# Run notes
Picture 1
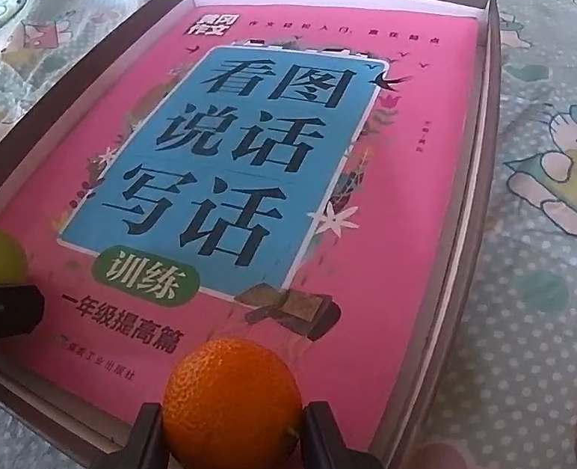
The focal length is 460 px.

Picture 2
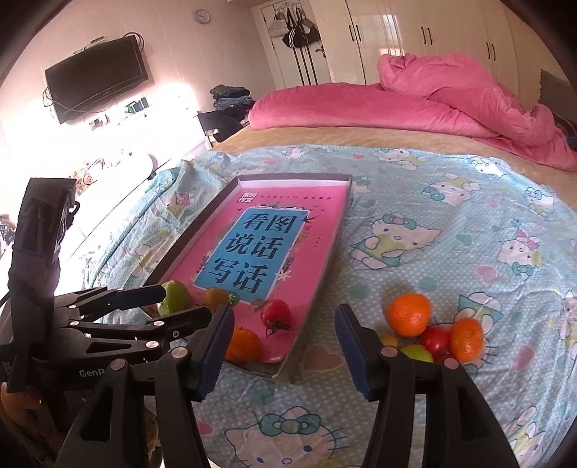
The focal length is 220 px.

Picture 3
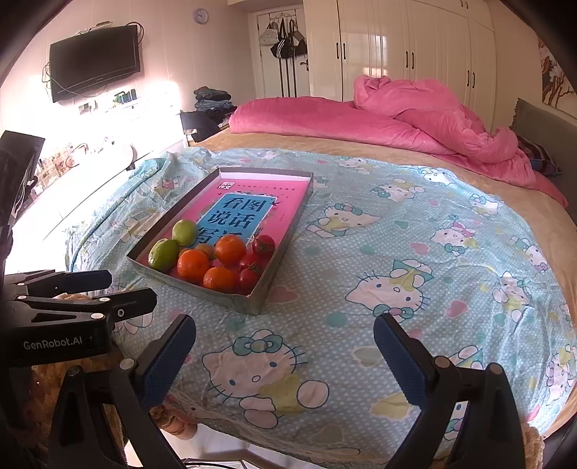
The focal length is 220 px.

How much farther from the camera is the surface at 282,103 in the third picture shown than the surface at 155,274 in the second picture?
56.5 cm
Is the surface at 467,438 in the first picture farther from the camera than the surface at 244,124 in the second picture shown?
No
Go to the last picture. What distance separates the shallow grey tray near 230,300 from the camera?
23.2 cm
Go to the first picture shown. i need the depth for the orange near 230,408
9.8 cm
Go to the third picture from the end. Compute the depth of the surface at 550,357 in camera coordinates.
14.1 cm
